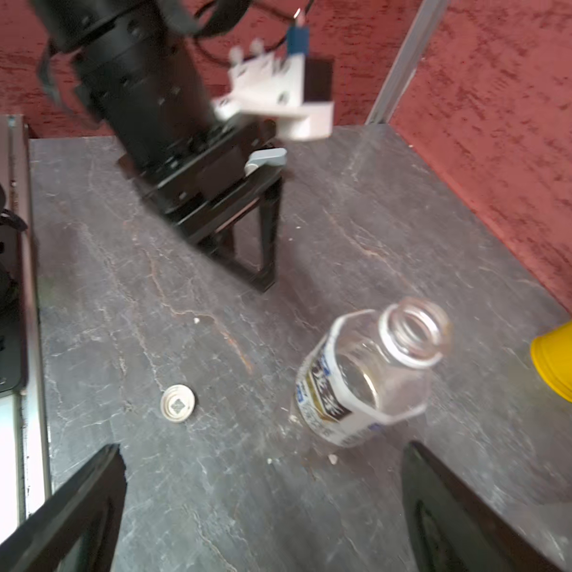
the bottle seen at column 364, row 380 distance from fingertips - 10.8 cm
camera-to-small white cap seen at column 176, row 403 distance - 30.9 cm
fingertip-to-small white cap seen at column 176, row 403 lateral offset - Left: 8.1 cm
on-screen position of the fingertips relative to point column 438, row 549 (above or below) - Above
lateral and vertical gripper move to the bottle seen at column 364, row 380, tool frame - Right: 6.0 cm / down: 4.3 cm
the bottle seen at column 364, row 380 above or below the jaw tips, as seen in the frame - Above
